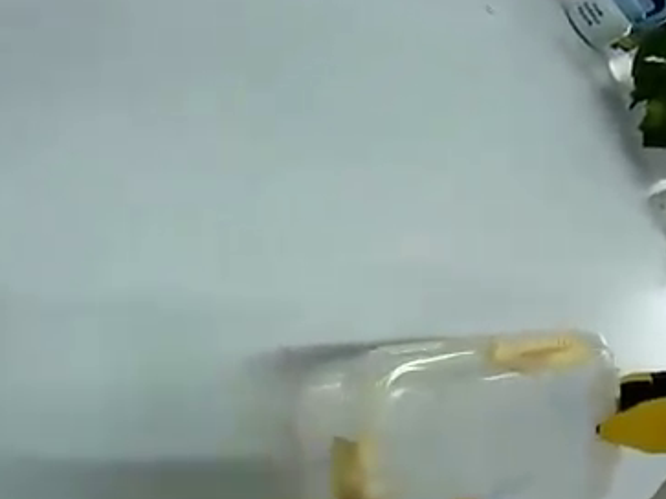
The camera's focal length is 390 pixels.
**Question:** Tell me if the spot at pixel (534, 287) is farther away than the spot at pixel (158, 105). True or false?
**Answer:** true

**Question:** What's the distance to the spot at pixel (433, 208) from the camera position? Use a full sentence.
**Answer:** From the viewpoint of this photo, the spot at pixel (433, 208) is 22 centimeters away.

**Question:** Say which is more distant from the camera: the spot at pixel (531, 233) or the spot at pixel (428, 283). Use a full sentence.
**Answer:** Comparing the spot at pixel (428, 283) and the spot at pixel (531, 233), the more distant object is the spot at pixel (531, 233).

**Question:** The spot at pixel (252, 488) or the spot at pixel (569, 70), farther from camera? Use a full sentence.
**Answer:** Depth comparison of the spot at pixel (252, 488) and the spot at pixel (569, 70): the farther is the spot at pixel (569, 70).

